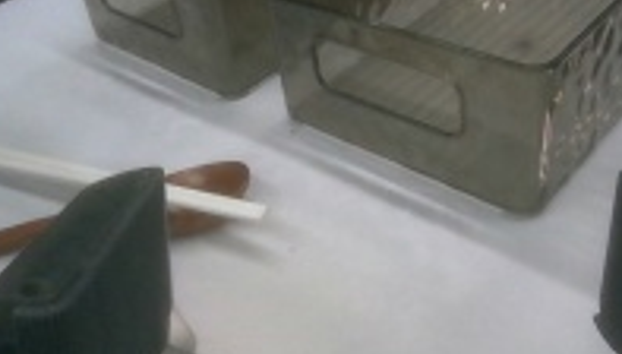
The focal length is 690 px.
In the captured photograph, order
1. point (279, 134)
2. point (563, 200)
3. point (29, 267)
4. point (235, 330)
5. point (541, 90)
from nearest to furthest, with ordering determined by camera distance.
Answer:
point (29, 267) < point (541, 90) < point (235, 330) < point (563, 200) < point (279, 134)

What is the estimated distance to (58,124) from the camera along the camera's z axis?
1.337 ft

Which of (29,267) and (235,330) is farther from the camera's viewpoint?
(235,330)

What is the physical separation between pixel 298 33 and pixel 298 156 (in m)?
0.063

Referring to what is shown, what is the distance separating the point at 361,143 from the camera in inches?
13.59

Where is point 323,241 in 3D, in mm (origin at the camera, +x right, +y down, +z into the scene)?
(6, 28, 303)

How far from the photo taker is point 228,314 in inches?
11.00

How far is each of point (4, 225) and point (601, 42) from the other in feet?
0.949

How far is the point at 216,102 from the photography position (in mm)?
402

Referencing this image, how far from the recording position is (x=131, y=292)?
0.268 feet

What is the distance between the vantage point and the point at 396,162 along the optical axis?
0.336 m

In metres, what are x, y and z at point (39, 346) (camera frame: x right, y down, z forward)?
(-0.026, 0.016, 0.065)

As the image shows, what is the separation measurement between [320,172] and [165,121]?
4.22 inches

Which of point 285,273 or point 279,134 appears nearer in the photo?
point 285,273

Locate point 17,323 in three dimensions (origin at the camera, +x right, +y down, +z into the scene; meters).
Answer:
(-0.027, 0.014, 0.065)

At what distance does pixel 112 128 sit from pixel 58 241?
335 mm

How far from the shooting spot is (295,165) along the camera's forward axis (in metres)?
0.347

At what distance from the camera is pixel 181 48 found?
16.01 inches

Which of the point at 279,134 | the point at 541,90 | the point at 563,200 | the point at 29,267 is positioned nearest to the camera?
the point at 29,267

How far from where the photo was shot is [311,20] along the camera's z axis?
12.45 inches

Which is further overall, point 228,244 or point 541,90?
point 228,244

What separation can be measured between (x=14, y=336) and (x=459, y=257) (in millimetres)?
239

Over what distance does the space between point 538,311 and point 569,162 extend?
77mm
